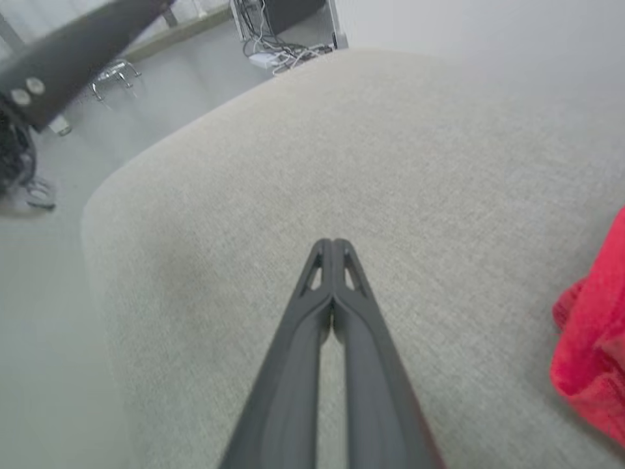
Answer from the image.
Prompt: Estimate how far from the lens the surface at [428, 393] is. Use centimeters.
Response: 14.6

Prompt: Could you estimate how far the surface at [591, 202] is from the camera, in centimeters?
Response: 18.1

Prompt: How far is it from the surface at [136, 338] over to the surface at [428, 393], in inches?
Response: 8.0

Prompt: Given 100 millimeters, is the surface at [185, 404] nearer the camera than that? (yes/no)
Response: no

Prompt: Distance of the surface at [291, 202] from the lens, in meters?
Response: 0.262

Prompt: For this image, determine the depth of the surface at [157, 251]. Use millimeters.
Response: 286

